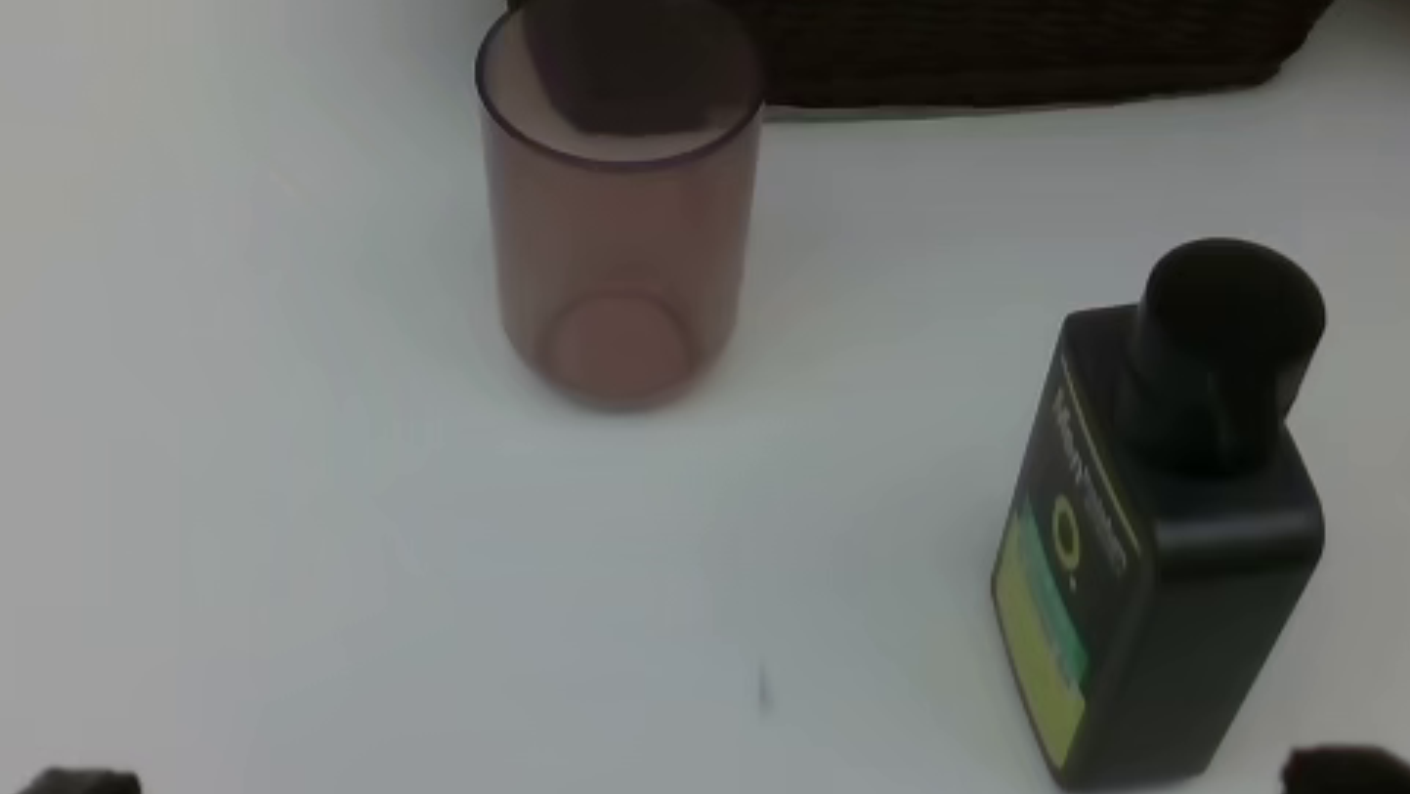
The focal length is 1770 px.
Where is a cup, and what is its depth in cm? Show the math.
Position in the image: (619, 188)
Endpoints: (491, 196), (751, 196)
Apparent size = 751 - 491 = 260 px
Physical size ~ 6.3 cm
Depth = focal length * physical size / apparent size = 1770 * 6.3 / 260 = 42.9 cm
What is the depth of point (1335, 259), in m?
0.52
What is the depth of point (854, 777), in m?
0.41
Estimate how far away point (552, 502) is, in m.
0.45
